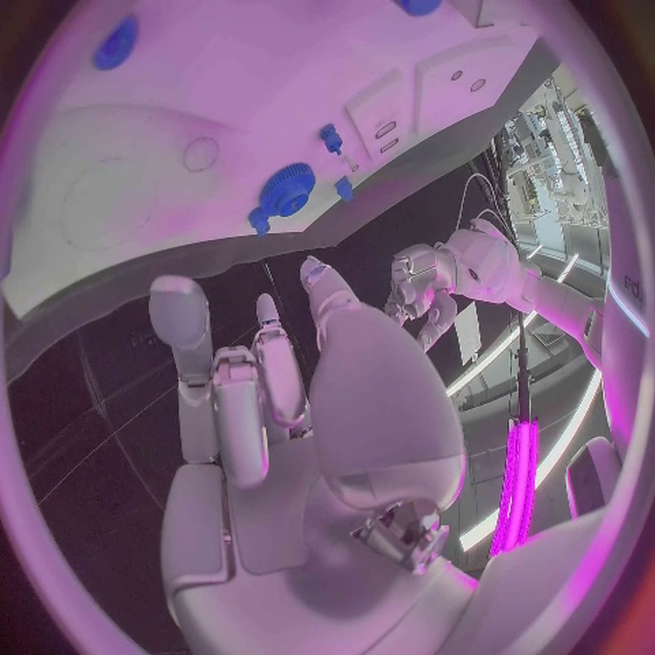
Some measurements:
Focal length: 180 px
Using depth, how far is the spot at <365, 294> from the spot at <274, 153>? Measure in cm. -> 85.6
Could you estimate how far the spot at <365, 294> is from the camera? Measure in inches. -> 36.7
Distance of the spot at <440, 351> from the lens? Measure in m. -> 1.035
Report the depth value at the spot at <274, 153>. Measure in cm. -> 11.7
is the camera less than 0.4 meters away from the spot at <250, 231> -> yes
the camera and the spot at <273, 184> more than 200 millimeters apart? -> no
